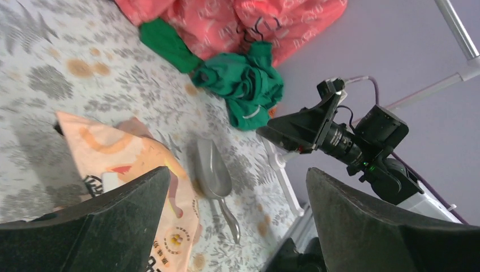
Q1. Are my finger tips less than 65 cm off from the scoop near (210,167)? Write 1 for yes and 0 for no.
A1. 1

